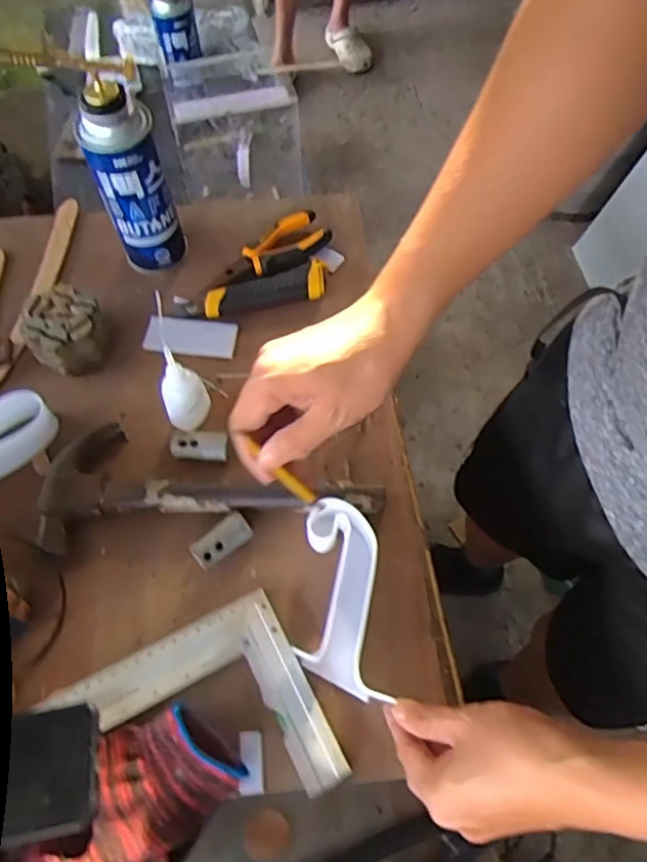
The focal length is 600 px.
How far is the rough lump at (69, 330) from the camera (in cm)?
59.0
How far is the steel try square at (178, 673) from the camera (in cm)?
44.9
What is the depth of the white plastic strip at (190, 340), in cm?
61.5
